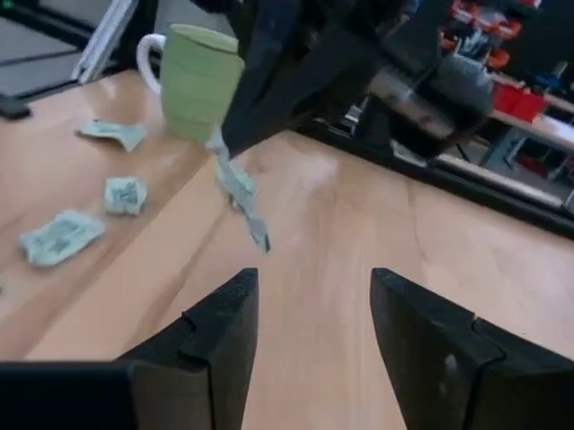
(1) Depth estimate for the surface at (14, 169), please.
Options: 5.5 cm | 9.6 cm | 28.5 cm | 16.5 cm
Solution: 28.5 cm
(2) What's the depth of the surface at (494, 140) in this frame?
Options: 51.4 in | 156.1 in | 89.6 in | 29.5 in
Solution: 89.6 in
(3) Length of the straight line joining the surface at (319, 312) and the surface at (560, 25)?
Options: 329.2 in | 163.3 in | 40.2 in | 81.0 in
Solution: 163.3 in
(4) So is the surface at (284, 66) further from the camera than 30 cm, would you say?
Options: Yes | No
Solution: No
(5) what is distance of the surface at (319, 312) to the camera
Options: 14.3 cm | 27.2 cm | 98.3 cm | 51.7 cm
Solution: 27.2 cm
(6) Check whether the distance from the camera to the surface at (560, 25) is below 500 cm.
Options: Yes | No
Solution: Yes
